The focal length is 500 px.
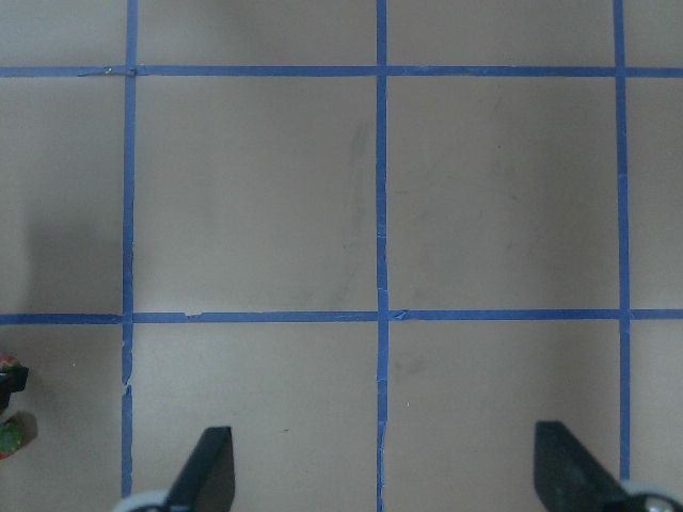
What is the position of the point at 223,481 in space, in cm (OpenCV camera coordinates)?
(-3.3, 6.1, 13.5)

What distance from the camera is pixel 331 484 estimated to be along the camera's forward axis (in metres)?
0.475

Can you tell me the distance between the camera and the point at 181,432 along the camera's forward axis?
1.547ft

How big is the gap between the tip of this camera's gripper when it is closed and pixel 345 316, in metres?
0.317

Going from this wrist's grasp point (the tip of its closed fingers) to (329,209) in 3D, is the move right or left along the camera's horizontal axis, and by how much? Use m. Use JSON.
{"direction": "left", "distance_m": 0.025}

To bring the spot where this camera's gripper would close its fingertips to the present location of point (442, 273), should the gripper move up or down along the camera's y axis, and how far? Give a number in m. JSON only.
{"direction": "up", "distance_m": 0.043}

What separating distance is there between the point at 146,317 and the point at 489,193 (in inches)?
13.76

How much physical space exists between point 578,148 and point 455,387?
262 mm

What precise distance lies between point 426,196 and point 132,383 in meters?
0.332

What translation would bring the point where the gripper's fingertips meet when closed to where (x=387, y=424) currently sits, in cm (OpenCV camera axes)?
(3.1, 10.2, 31.7)

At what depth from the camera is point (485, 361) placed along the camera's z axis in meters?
0.480

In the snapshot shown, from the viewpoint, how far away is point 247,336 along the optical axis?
0.474 meters

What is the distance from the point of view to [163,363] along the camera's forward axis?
0.472 metres

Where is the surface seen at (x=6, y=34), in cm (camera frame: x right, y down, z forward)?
(-32.1, -21.4, 47.0)

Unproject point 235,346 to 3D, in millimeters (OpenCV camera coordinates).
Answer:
(-102, 84, 474)

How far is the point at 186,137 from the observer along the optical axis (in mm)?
474

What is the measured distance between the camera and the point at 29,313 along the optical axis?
1.536 feet

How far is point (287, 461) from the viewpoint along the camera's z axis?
1.557ft

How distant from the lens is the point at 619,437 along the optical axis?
48.3 centimetres

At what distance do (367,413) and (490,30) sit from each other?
1.280ft

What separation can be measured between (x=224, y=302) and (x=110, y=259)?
11.5cm

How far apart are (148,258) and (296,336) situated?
0.520 feet
